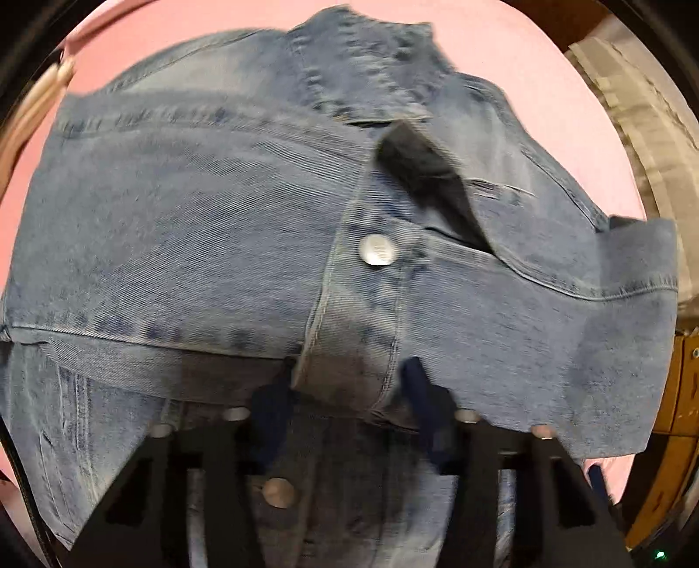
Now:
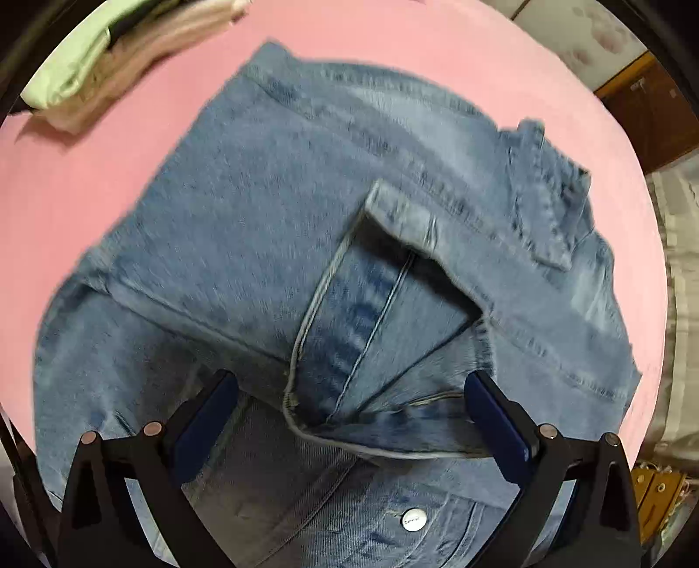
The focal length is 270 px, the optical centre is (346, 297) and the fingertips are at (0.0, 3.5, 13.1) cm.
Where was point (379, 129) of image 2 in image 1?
[140, 106]
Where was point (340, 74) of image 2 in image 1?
[122, 81]
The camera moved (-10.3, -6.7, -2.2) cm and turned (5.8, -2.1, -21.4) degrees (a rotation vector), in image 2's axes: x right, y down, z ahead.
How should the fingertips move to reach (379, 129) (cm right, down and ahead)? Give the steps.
Match in image 1: (140, 106)
Lens distortion: too large to triangulate
Depth ≈ 16.2 cm
Right of the camera ≈ 2.3 cm
Down from the camera ≈ -11.8 cm
Offset = (right, down, depth) - fingertips = (2.3, -11.8, 16.2) - (0.0, 3.5, 13.1) = (2.3, -15.3, 3.1) cm
Would closing now pinch that exact spot? no
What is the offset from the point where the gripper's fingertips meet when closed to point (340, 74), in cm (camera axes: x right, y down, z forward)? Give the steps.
Match in image 1: (122, 81)
Lens distortion: too large to triangulate
Depth ≈ 16.7 cm
Right of the camera ≈ -0.5 cm
Down from the camera ≈ -18.6 cm
Offset = (right, down, depth) - fingertips = (-0.5, -18.6, 16.7) - (0.0, 3.5, 13.1) = (-0.5, -22.1, 3.6) cm
Would closing now pinch that exact spot? no
